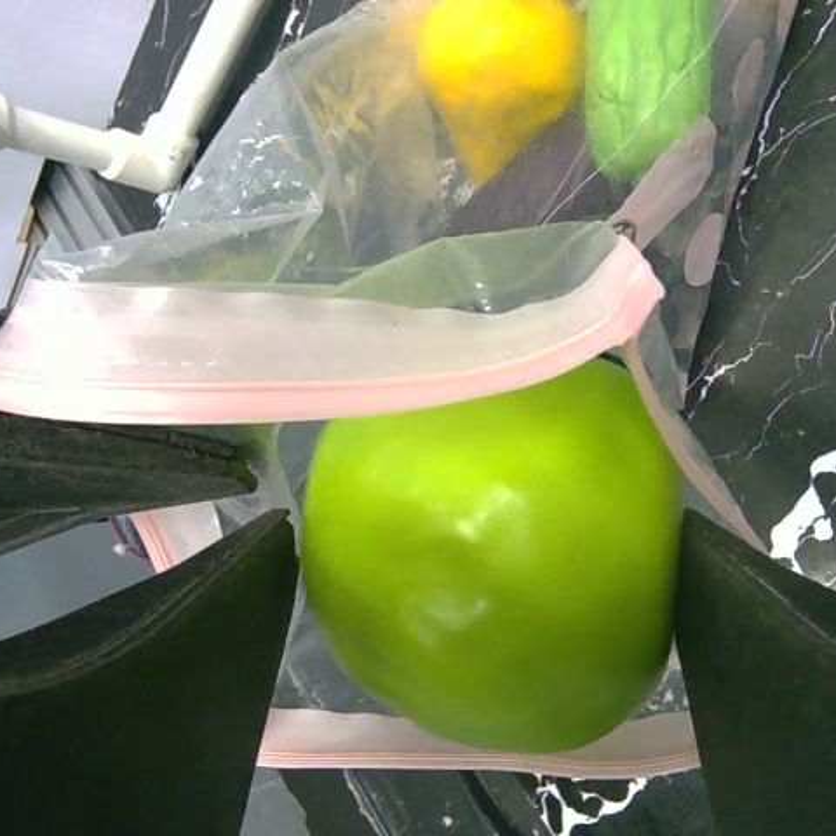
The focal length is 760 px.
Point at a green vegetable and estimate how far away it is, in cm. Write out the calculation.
Location: (643, 94)
Edge pixels: (586, 90), (711, 90)
Size in the image = 711 - 586 = 125 px
Actual size ≈ 4.0 cm
Distance from the camera = focal length · actual size / size in the image = 760 · 4.0 / 125 = 24.3 cm
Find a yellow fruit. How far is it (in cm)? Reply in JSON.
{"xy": [500, 47], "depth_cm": 28.4}
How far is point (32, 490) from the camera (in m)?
0.116
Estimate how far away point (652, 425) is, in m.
0.126
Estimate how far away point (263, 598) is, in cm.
12.5
